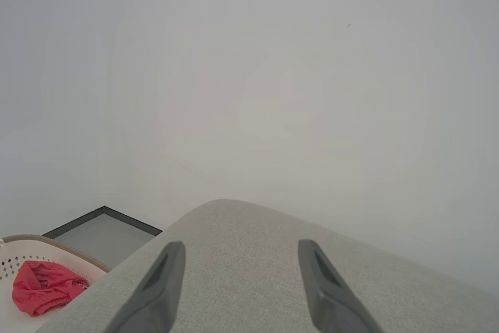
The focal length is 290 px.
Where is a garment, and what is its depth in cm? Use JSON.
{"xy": [49, 286], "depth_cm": 56.9}
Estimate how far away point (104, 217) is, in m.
1.072
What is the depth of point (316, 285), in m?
0.081
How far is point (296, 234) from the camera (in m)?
0.468
